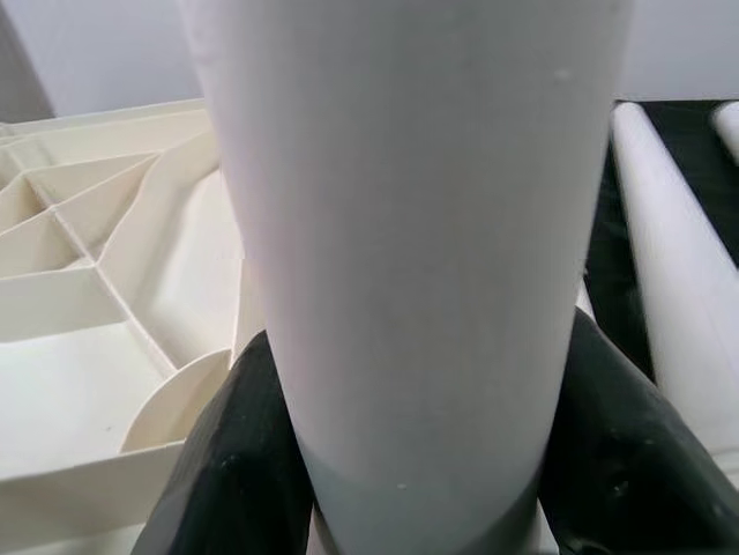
What's the depth to the spot at column 288, row 444?
The camera is 0.060 m from the spot at column 288, row 444.
If I'm looking through this camera, how far away is the spot at column 308, row 439?
That's 0.060 m.
What's the z-distance of the spot at column 247, row 356 from the camera?
It's roughly 0.069 m from the lens.
How far is the spot at column 557, row 162 located from the spot at column 288, row 444?
Looks like 0.047 m.
Camera distance of the spot at column 557, row 162?
0.051 m from the camera.
I want to know how far the spot at column 529, row 121 is from the camera.
Roughly 0.049 m.
What depth does the camera see the spot at column 298, row 106 at?
Roughly 0.048 m from the viewpoint.
